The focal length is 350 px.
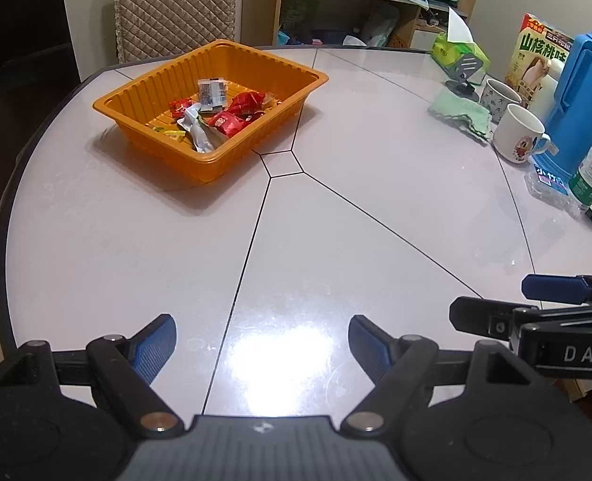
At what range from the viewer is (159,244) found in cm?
35.1

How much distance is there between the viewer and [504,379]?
0.078m

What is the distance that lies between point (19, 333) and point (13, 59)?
3.148 metres

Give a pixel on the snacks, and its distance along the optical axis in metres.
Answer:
[223, 117], 0.447 metres

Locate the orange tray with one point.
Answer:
(158, 92)

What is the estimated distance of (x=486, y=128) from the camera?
1.857ft

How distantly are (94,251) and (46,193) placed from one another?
0.131 m

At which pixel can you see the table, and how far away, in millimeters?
(366, 201), 433 millimeters

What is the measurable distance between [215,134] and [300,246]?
175mm

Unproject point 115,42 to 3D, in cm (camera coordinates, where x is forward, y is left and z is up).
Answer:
(116.5, 74.2, 83.6)

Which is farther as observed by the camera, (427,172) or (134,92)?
(427,172)

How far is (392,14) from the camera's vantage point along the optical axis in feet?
3.947

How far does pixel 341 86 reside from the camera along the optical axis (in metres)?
0.605

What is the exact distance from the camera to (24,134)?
1.468 meters

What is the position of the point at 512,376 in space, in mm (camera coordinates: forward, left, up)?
(75, -58, -35)

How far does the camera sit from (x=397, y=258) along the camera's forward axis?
387mm

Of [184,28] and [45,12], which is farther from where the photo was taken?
[45,12]

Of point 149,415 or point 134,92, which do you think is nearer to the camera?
point 149,415

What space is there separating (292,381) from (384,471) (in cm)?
25.7

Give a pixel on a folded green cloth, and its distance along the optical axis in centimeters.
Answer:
[461,115], 56.2 centimeters

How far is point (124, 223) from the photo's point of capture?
0.359 m
